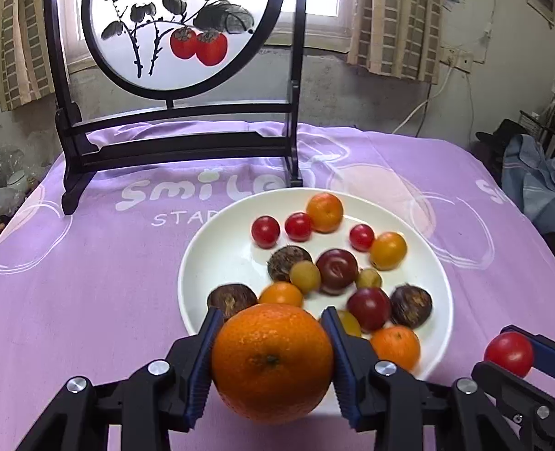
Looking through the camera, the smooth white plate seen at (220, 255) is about 11.0 inches away.
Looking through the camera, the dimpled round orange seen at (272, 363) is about 3.2 inches away.
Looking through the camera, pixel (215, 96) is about 36.5 inches away.
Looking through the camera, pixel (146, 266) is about 10.8 inches away.
